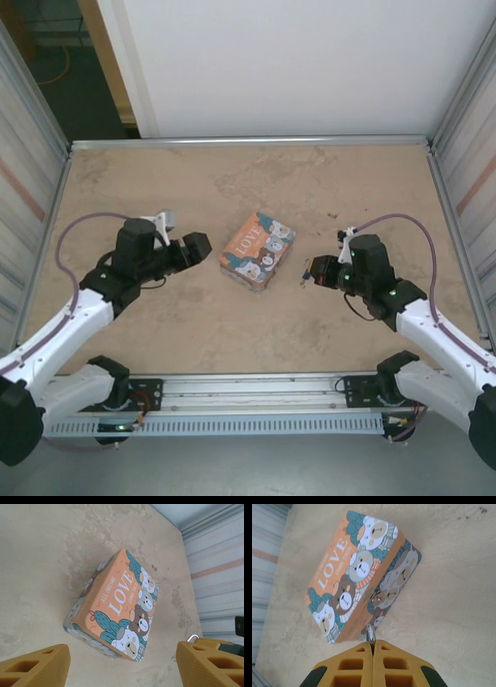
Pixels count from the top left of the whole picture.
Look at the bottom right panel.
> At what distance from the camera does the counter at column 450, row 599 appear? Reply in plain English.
0.184 m, roughly.
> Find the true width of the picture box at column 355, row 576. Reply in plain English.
Something like 0.141 m.
